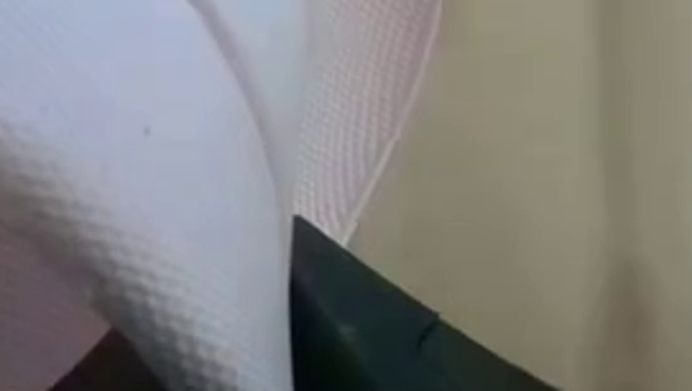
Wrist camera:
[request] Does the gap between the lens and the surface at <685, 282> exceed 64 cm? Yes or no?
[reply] No.
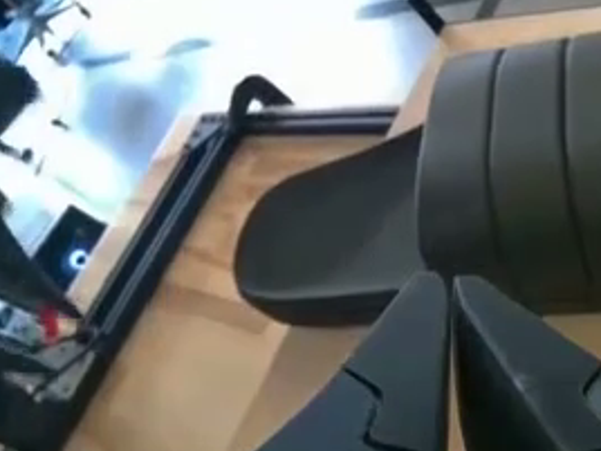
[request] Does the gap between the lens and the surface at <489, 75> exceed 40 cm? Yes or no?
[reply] No.
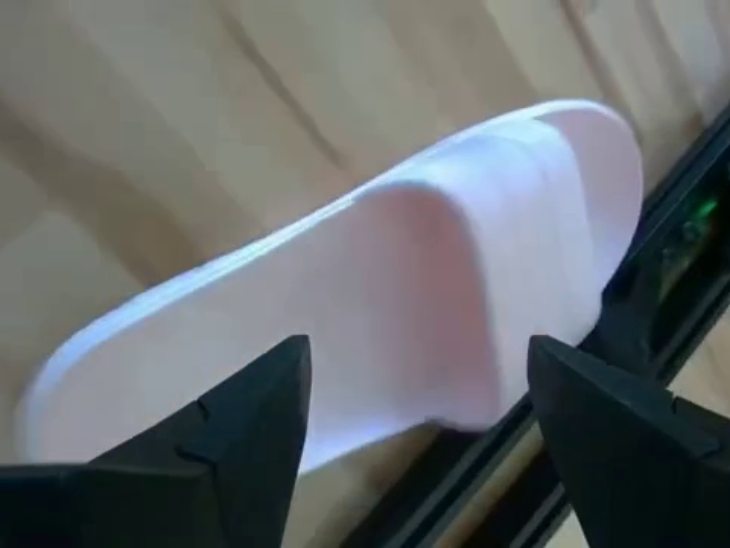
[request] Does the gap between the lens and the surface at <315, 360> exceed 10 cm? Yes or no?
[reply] Yes.
